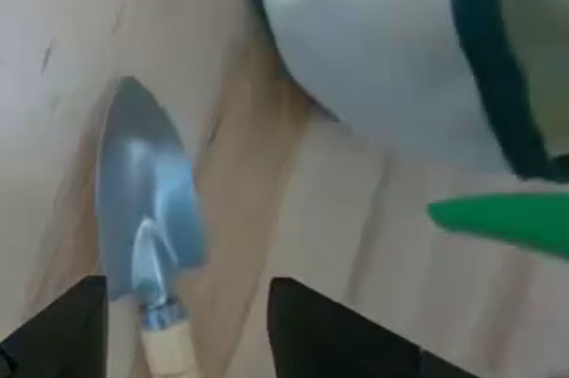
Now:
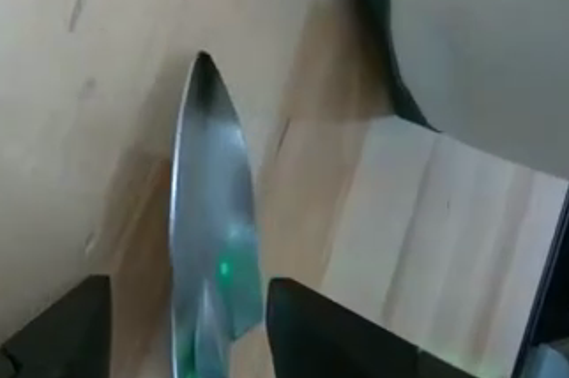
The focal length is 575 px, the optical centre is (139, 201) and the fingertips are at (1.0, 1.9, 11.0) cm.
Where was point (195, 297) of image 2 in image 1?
[131, 233]
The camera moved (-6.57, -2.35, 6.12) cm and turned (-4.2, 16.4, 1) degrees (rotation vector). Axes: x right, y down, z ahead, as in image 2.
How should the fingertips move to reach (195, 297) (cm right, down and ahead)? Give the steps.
In image 1: (131, 233)
Lens distortion: small
Corrected for the turn = (131, 233) rotated by (4.2, -16.4, -1) degrees = (-39, 193)
Parallax in x = -39 - 195 = -234 px
Pixels from centre = -39 - 139 = -178 px
Depth = (focal length × move right - pixels from centre × move ahead) / parallax = (575 × (-6.57) - (-178) × 6.12) / (-234) = (-3777.75 - (-1089.36)) / (-234) = -2688.39 / (-234) = 11.5 cm
Right of the camera = (x - centre x) × depth / focal length = (195 - 139) × 11.5 / 575 = 1.1 cm
Down from the camera = (y - centre y) × depth / focal length = (297 - 201) × 11.5 / 575 = 1.9 cm
Offset = (right, down, depth) - fingertips = (1.1, 1.9, 11.5) - (1.0, 1.9, 11.0) = (0.1, 0.0, 0.5) cm
Between the fingers? maybe
